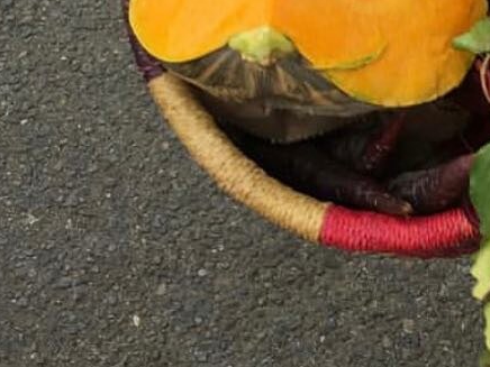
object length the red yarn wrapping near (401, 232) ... 82 millimetres.
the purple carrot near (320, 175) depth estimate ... 1181 millimetres.
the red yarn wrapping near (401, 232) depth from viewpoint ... 1117 millimetres.
